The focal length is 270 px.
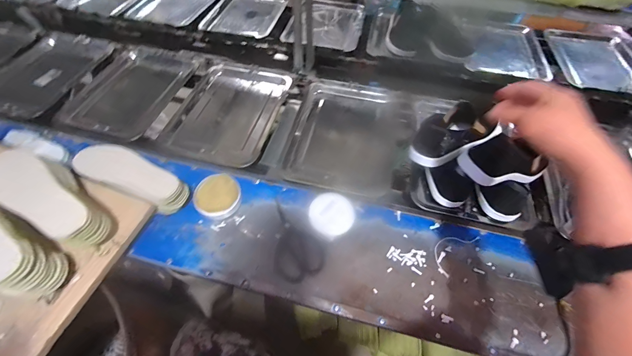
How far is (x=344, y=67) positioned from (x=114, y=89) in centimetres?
72.9

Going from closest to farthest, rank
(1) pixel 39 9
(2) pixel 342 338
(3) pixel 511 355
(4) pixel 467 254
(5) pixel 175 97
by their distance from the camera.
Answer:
1. (3) pixel 511 355
2. (4) pixel 467 254
3. (5) pixel 175 97
4. (2) pixel 342 338
5. (1) pixel 39 9

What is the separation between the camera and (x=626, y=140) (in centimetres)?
69.8

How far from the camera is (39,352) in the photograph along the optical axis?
0.44 m

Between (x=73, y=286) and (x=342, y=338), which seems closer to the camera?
(x=73, y=286)

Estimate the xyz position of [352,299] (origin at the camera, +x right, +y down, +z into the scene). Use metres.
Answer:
(0.071, 0.239, 0.525)

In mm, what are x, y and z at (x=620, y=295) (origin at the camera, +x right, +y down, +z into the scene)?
(250, 96, 219)

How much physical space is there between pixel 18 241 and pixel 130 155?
238mm

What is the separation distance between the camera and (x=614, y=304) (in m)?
0.22

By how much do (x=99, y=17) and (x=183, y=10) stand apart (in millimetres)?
309

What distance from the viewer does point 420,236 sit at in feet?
1.96

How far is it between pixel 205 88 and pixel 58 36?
0.63 m

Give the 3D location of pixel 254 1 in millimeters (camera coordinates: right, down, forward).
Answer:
(-260, -741, 1123)

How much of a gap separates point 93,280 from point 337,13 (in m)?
1.11

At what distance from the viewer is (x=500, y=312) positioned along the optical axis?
51.5 cm

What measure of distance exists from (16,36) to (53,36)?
22.2 cm

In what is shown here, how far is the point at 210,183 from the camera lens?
0.61m

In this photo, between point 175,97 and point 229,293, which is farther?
point 229,293

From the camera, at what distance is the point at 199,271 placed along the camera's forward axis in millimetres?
552

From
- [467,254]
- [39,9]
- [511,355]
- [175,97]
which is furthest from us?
[39,9]

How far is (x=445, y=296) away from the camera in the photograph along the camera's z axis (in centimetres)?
53.2

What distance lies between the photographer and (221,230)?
0.61 m

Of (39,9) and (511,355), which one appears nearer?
(511,355)
